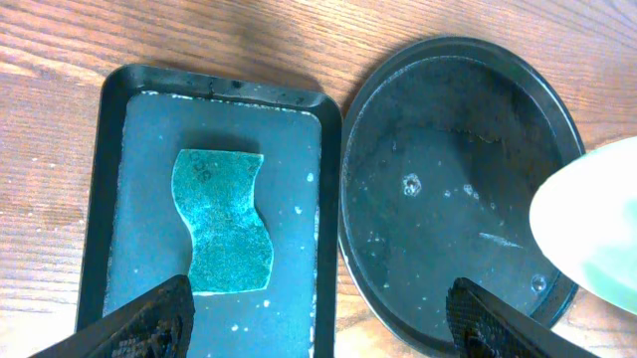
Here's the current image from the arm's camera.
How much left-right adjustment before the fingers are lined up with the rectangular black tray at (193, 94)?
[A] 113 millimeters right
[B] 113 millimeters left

B

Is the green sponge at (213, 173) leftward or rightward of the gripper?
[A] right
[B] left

B

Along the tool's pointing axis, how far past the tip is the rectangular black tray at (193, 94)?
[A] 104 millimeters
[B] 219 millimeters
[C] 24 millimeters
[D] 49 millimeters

B

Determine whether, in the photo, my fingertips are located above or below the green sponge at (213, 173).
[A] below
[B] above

A

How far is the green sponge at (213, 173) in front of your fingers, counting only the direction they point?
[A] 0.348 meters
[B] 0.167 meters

B

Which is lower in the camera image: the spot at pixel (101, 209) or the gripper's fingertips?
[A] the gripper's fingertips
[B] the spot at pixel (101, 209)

A

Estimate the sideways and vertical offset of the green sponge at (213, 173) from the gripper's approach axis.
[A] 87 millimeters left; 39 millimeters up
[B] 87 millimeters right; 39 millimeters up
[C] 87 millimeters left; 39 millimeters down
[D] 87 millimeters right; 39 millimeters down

C

